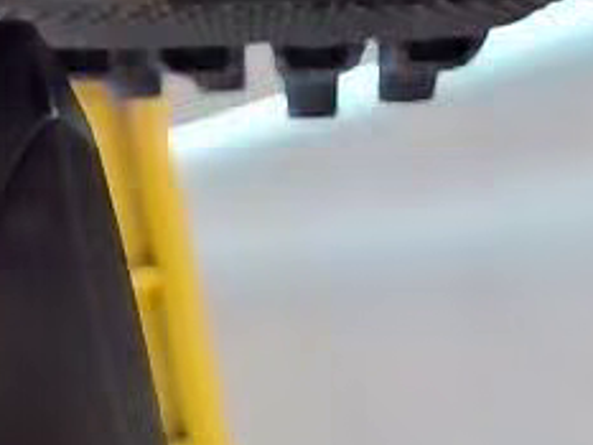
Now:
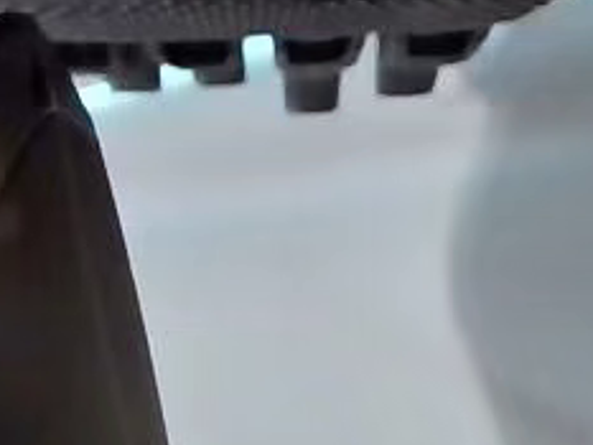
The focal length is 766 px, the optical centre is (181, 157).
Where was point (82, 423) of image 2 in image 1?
on the gripper
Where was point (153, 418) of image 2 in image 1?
on the gripper
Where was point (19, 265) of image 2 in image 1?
on the gripper
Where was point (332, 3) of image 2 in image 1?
on the gripper
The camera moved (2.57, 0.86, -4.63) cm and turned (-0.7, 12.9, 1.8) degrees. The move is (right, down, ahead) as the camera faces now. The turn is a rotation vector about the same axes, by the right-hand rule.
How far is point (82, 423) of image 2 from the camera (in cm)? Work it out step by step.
Same point in image 1: it moves with the camera, so can't triangulate
Depth by eye ≈ 6.6 cm
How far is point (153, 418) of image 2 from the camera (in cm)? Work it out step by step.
Same point in image 1: it moves with the camera, so can't triangulate
Depth by eye ≈ 7.5 cm
